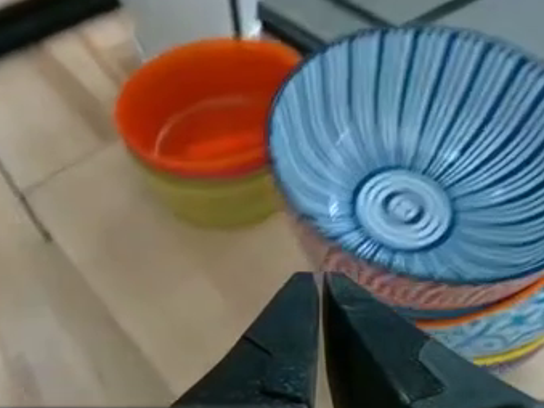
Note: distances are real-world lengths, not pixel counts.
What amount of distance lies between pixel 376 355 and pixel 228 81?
300mm

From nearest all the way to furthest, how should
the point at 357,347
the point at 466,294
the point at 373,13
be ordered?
1. the point at 357,347
2. the point at 466,294
3. the point at 373,13

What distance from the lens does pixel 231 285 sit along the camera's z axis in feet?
0.980

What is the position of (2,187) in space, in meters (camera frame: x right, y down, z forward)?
(-0.223, -0.014, 0.433)

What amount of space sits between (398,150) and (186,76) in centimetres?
16.6

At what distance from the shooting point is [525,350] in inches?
7.59

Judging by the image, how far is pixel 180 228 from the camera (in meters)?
0.328

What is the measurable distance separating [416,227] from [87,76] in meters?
0.419

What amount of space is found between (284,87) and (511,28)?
2138 mm

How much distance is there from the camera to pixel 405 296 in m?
0.167

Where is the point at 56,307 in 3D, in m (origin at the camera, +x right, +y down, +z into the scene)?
(-0.144, 0.070, 0.350)

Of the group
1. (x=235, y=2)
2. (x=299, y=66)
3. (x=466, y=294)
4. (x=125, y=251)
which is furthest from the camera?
(x=235, y=2)

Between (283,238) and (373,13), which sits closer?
(283,238)

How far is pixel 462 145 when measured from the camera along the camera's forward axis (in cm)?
22.5

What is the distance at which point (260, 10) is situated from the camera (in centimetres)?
55.8

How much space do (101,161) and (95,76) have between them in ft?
0.612

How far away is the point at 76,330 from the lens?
33.7 cm

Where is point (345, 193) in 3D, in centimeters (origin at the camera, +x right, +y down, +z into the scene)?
(3.2, -0.4, 22.3)

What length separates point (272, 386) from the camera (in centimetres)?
6.2

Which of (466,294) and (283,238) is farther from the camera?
(283,238)

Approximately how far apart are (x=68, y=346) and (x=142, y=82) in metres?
0.172

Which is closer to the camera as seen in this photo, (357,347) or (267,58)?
(357,347)

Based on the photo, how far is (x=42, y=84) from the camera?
1.725 ft
